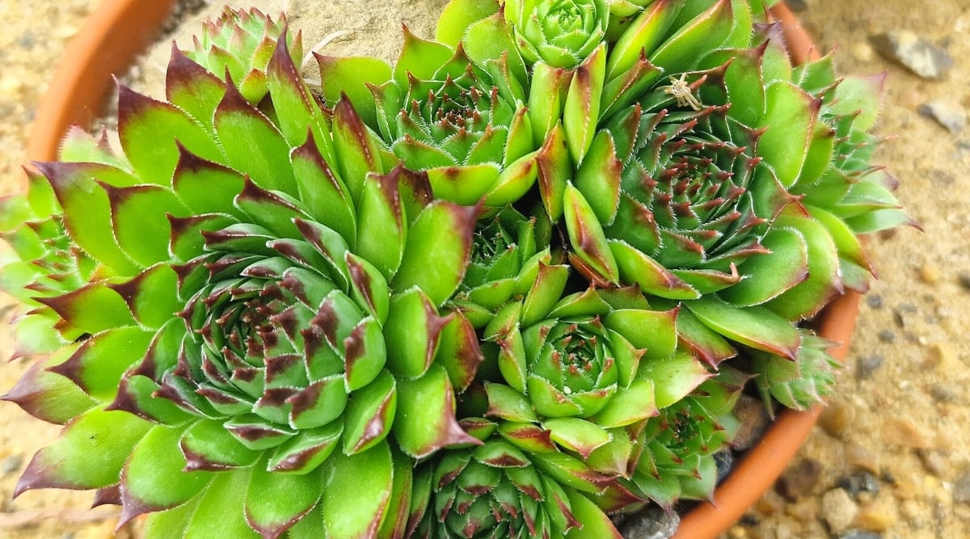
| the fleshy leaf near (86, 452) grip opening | 1.5 centimetres. |
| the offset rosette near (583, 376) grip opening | 4.7 centimetres. |
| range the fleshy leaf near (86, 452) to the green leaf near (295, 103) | 8.2 centimetres. |
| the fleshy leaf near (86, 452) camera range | 20.5 centimetres. |
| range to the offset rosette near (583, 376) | 20.3 centimetres. |
